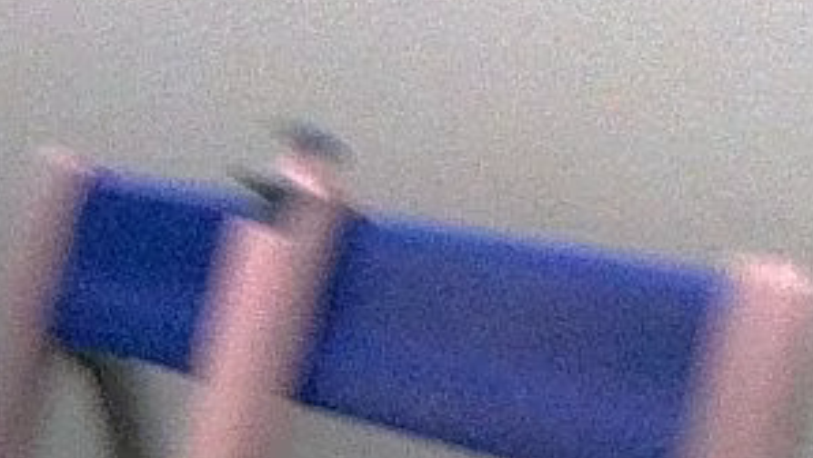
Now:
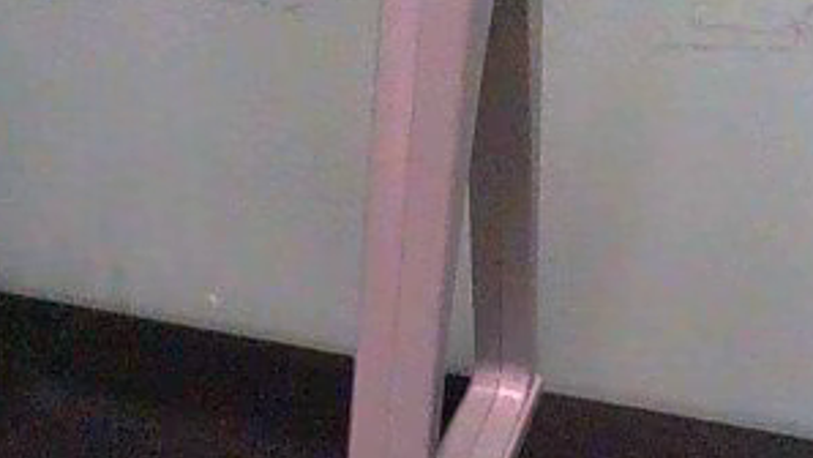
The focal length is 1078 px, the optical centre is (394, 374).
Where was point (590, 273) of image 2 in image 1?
out of view
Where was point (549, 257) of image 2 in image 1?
out of view
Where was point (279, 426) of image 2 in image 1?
out of view
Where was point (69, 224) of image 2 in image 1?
out of view
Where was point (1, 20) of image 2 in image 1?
out of view
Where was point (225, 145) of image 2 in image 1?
out of view
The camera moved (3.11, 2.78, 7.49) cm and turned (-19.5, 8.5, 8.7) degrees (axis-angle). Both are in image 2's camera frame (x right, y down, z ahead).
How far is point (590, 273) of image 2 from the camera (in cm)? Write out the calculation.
Match in image 1: out of view, so can't triangulate
Depth by eye: about 40.5 cm
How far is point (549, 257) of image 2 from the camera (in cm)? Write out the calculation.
Match in image 1: out of view, so can't triangulate
Depth by eye: about 40.7 cm
